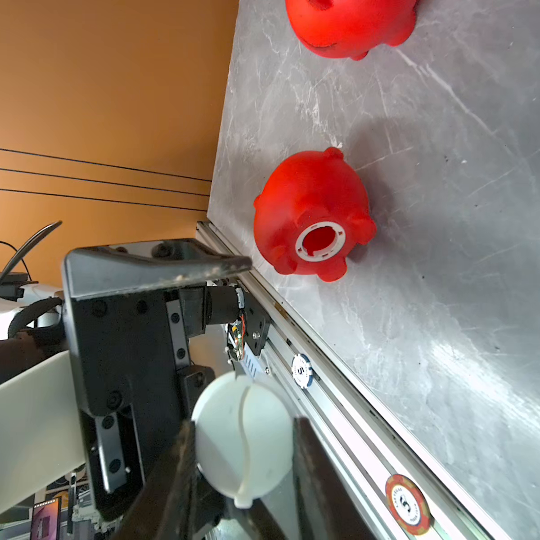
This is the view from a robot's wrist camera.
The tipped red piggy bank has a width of 10.6 cm.
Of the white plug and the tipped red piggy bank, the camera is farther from the tipped red piggy bank.
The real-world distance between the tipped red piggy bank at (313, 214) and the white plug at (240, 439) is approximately 18.6 cm.
